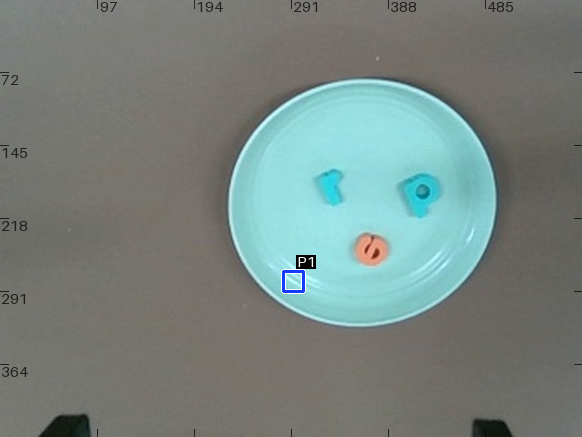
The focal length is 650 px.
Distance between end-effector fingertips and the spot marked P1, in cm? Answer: 35.4 centimeters
